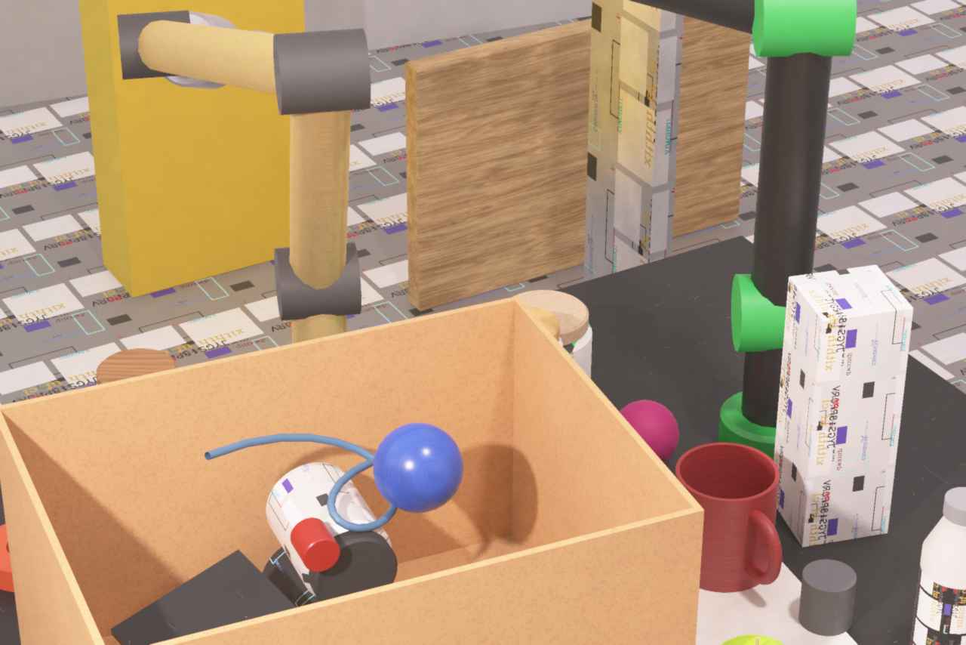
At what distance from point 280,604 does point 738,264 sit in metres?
0.79

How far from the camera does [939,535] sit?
1635mm

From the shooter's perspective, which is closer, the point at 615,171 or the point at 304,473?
the point at 304,473

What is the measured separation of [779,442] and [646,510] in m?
0.31

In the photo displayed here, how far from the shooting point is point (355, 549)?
1597 millimetres

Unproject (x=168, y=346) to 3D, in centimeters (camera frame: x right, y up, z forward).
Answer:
(-49.8, -3.8, 363.2)

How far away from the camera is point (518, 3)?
469.0cm

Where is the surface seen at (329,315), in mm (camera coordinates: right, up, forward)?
(-130, 6, 1936)

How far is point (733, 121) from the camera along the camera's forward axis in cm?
388.8

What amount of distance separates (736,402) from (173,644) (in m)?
0.71

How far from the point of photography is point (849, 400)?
5.785ft

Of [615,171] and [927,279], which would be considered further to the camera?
[927,279]

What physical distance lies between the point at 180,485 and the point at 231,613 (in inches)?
5.60

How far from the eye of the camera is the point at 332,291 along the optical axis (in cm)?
191.6

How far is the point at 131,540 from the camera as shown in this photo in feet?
5.54

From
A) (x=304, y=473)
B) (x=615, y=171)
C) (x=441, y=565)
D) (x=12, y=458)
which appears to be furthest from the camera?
(x=615, y=171)

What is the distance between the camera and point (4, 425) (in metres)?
1.57
